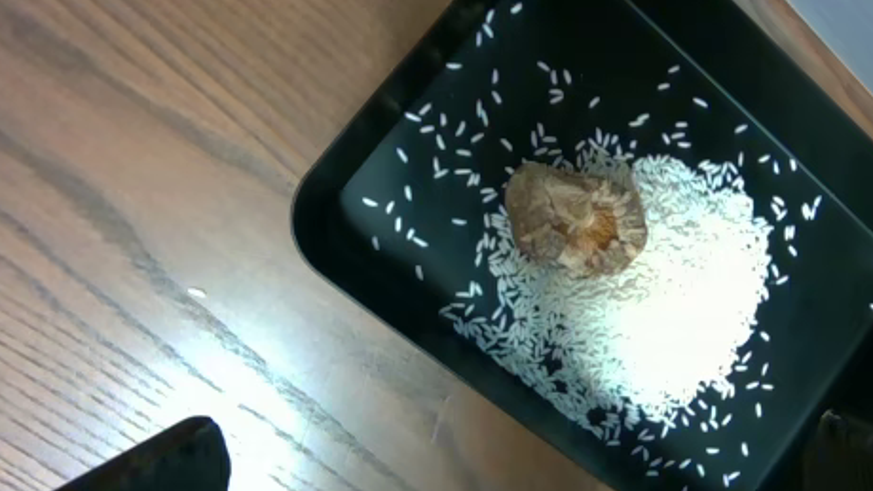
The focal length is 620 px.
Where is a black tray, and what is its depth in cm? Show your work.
Pixel: (617, 25)
Edges: (518, 418), (796, 70)
Span in the image = √((796 - 518)² + (418 - 70)²) = 445 px
Physical span ≈ 19.8 cm
Depth = focal length × physical span / span in the image = 620 × 19.8 / 445 = 27.6 cm
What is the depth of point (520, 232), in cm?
26.3
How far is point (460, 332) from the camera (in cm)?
27.2
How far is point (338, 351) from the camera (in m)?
0.264
